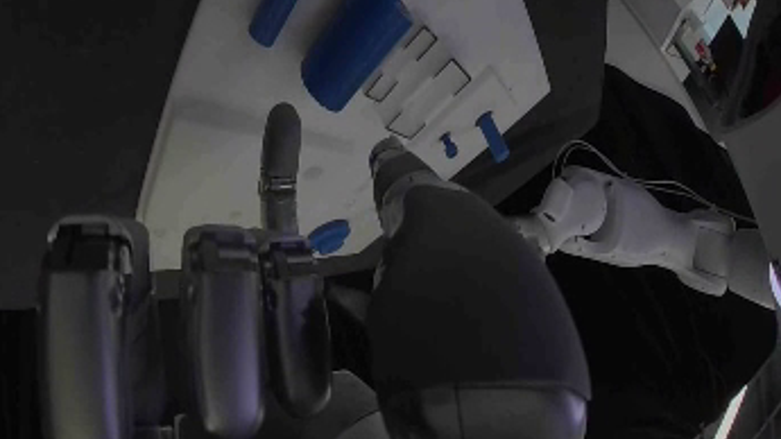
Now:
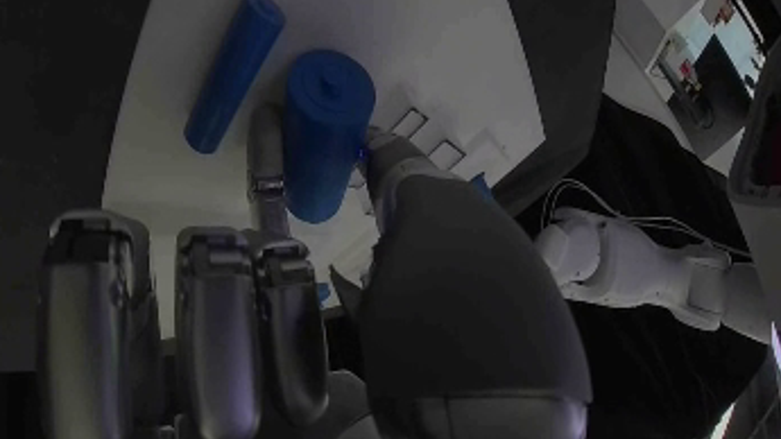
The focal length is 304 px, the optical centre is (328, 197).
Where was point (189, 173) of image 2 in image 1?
[243, 73]
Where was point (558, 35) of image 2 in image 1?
out of view
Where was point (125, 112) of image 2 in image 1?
[202, 11]
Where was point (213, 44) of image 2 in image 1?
out of view
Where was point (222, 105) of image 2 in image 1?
[283, 2]
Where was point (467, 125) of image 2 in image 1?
[474, 58]
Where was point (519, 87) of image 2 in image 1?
[520, 27]
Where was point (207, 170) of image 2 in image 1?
[258, 73]
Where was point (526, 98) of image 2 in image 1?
[528, 40]
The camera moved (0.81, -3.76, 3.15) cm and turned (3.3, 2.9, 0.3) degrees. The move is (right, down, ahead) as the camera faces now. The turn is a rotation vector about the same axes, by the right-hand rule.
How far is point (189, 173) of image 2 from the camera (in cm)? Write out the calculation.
Same point in image 1: (243, 73)
Lens distortion: too large to triangulate
Depth by eye ≈ 13.3 cm
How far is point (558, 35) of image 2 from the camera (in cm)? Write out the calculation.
Same point in image 1: out of view, so can't triangulate
Depth by eye ≈ 16.9 cm
